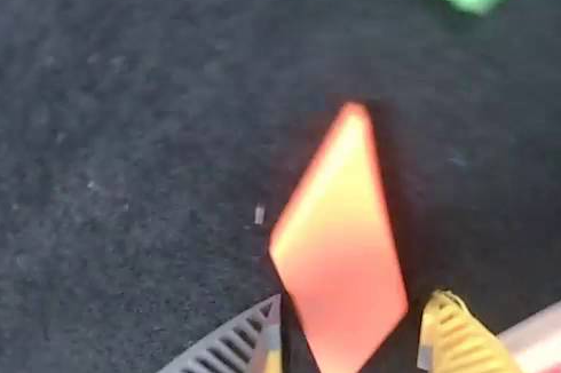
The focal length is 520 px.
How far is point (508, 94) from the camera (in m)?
0.096
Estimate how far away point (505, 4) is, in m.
0.088
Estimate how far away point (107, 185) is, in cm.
11.0
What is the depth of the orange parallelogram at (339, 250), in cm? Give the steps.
Real span ~ 2.6 cm
Opposite edges: (274, 264), (394, 240)
Apparent span = sqrt((394 - 274)**2 + (264 - 240)**2) = 122 px
Distance = focal length * real span / apparent span = 520 * 2.6 / 122 = 11.1 cm
